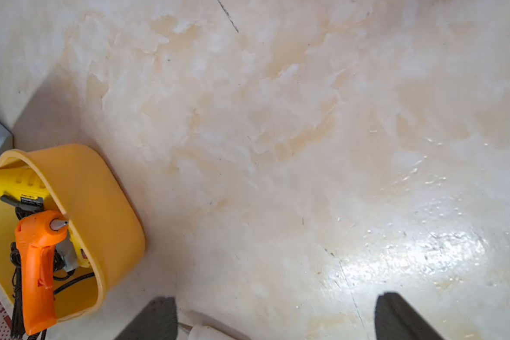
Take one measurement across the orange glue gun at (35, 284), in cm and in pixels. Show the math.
Actual size ≈ 12.4 cm
Endpoints: (29, 334), (44, 211)
Apparent size = sqrt((44 - 29)^2 + (334 - 211)^2) = 124 px
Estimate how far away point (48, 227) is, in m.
0.261
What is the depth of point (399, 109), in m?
0.180
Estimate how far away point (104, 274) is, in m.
0.271
